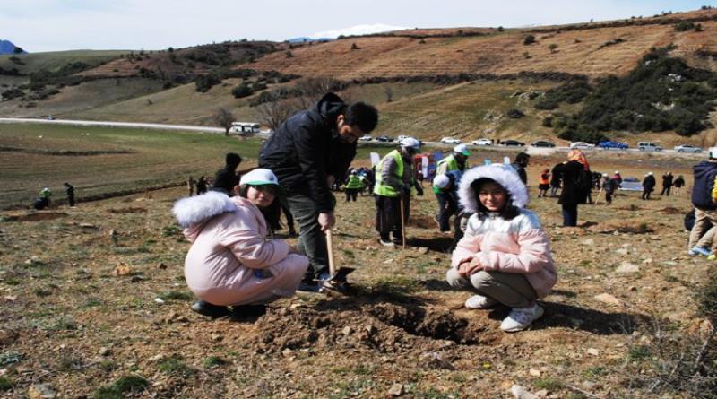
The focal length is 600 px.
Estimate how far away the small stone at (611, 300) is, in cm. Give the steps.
Endpoints: (595, 295), (624, 305)
Real size ~ 30.4 cm
Apparent size = sqrt((624 - 595)**2 + (305 - 295)**2) = 31 px
Distance = focal length * real size / apparent size = 600 * 30.4 / 31 = 588.4 cm
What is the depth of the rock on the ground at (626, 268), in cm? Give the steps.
Endpoints: (615, 270), (639, 270)
Real size ~ 30.2 cm
Apparent size = 639 - 615 = 24 px
Distance = focal length * real size / apparent size = 600 * 30.2 / 24 = 755.0 cm
